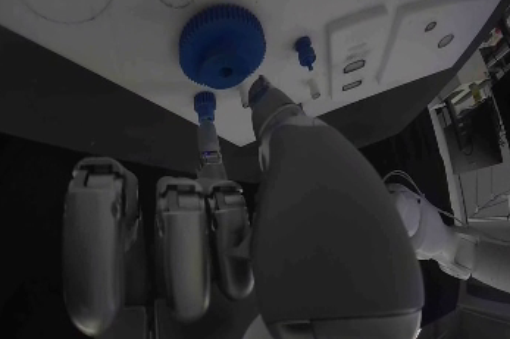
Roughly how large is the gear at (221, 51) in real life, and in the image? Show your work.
Physical span ≈ 4.9 cm
Edges: (221, 3), (221, 88)
Span in pixels = 88 - 3 = 85 px
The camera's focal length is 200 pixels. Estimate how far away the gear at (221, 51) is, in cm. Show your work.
Depth = focal length × physical span / span in pixels = 200 × 4.9 / 85 = 11.5 cm
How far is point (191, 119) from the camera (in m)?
0.219
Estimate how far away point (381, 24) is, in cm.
12.7
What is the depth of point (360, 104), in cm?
29.7
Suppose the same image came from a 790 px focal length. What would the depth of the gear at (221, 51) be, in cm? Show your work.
Depth = focal length × physical span / span in pixels = 790 × 4.9 / 85 = 45.5 cm
